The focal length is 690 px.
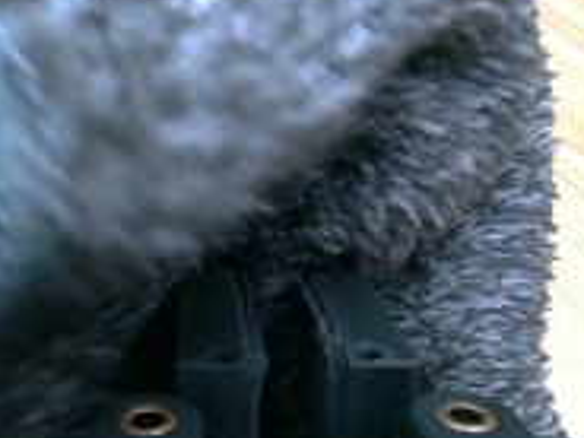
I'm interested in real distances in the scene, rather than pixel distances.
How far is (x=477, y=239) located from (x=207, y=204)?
2.26 inches

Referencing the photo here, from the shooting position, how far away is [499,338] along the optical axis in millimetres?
114

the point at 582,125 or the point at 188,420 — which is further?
the point at 582,125

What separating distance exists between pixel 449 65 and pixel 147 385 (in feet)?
0.195

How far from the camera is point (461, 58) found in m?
0.098

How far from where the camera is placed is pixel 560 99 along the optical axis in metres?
0.336

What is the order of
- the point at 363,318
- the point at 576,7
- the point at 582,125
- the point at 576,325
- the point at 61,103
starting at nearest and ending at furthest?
the point at 61,103 < the point at 363,318 < the point at 576,325 < the point at 582,125 < the point at 576,7

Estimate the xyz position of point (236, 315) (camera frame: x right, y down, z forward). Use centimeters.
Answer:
(-0.7, 1.2, 8.4)

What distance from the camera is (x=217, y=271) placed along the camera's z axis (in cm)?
9.5

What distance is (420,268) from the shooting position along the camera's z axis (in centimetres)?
11.2

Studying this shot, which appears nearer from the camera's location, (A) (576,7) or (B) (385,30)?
(B) (385,30)

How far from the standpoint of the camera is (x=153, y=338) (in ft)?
0.294

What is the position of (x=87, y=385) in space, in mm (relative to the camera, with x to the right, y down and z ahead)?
(-26, 21, 85)

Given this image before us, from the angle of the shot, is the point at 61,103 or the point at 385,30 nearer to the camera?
the point at 61,103

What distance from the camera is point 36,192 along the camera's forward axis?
0.059m

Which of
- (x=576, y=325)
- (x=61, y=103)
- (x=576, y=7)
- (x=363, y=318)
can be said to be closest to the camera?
(x=61, y=103)

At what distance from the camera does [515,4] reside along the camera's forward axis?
0.098 meters

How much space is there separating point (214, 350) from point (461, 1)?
54 mm

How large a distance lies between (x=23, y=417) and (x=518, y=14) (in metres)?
0.084

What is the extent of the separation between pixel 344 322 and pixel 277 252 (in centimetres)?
1.8

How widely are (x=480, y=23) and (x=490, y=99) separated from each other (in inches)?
0.43

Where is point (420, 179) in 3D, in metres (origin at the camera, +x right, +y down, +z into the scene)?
(0.018, -0.005, 0.100)

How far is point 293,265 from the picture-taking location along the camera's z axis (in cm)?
9.8
